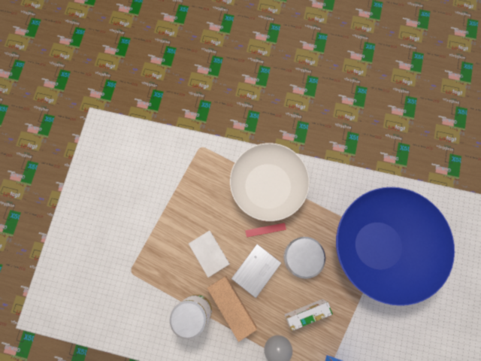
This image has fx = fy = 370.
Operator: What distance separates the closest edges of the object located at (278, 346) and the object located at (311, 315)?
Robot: 0.020 m.
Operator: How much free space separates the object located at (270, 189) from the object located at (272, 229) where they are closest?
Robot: 0.021 m.
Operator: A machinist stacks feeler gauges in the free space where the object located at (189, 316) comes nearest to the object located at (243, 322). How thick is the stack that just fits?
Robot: 0.015 m.
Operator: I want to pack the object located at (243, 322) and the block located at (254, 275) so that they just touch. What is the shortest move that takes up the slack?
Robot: 0.007 m.
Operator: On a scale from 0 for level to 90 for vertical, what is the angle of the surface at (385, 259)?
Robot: 0 degrees.
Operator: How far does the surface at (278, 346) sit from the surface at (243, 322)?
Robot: 0.079 m.
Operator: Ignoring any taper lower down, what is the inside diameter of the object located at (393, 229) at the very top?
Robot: 0.219 m.
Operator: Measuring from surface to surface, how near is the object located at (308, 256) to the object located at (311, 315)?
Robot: 0.051 m.
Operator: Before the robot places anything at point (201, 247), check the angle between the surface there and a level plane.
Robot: 0 degrees.
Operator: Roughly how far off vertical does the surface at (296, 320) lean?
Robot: 89 degrees.
